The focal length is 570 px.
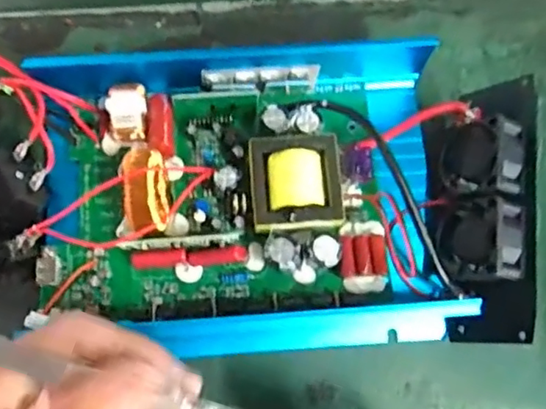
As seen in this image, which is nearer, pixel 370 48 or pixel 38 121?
pixel 38 121

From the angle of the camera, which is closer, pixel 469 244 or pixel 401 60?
pixel 469 244

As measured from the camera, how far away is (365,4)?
1.195ft

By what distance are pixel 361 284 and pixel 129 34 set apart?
0.205m

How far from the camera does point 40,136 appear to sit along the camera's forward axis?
0.284 m

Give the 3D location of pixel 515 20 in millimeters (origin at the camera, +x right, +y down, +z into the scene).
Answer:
(151, -116, 364)

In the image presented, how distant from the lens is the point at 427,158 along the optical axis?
33.2 cm

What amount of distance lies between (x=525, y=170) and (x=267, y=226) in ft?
0.432

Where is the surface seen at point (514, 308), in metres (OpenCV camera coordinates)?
(0.117, 0.050, 0.288)

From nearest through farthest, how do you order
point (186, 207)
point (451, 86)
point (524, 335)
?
point (524, 335)
point (186, 207)
point (451, 86)

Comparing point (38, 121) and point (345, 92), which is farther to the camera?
point (345, 92)

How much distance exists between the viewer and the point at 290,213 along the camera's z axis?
28.2cm

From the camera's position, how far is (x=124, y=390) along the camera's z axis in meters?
0.203

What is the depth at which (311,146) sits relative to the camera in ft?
0.965

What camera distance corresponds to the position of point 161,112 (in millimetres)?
299

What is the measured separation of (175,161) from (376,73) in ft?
0.412

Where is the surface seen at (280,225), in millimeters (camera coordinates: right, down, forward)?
(3, 10, 283)

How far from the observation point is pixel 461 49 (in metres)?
0.357

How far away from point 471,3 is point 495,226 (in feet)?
0.527

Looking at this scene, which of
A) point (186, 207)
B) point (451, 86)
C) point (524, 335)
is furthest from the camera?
point (451, 86)

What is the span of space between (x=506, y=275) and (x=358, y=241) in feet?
0.235

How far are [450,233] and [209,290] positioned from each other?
13.0cm

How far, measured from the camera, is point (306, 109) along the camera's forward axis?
29.9cm
